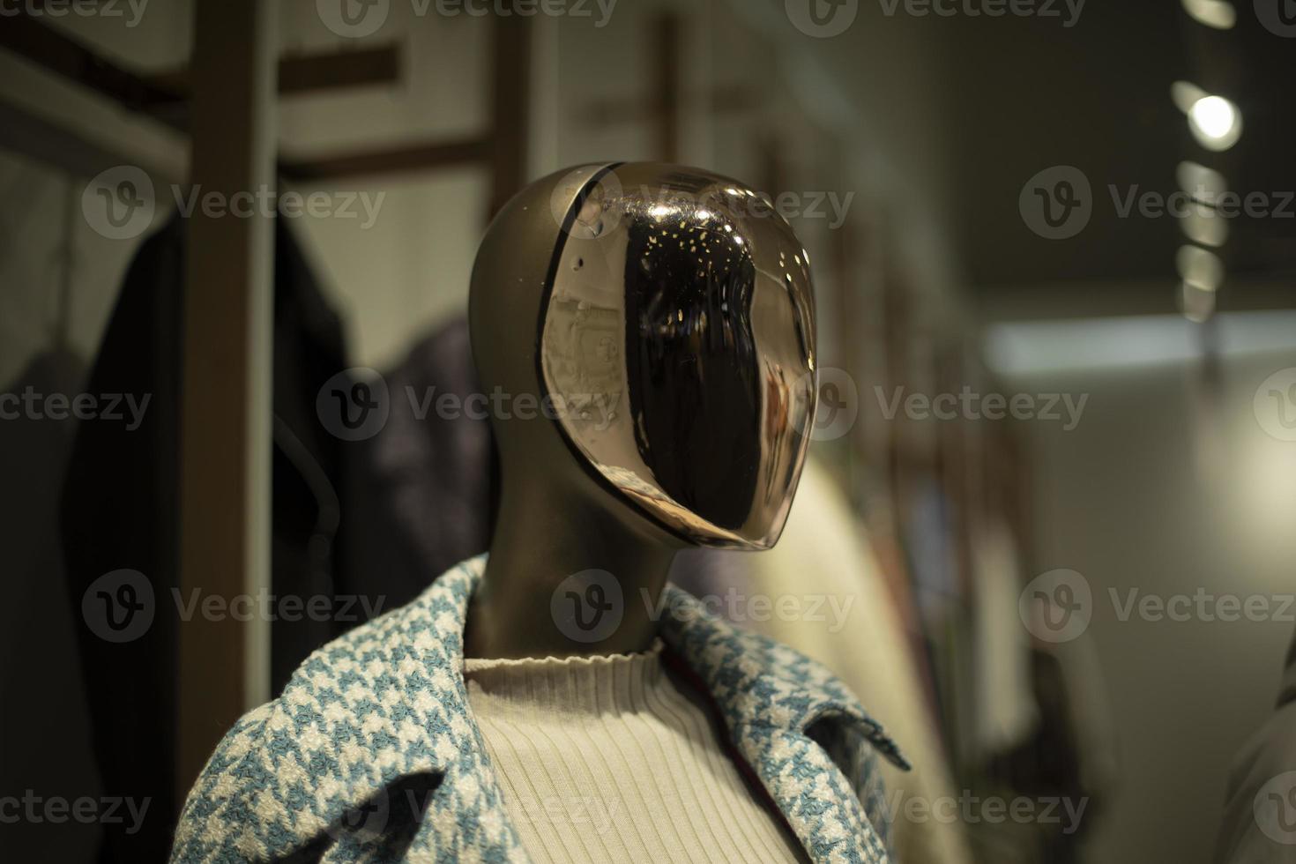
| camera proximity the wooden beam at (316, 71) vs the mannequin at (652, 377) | The mannequin |
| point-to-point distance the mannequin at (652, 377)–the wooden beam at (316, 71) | 0.57 m |
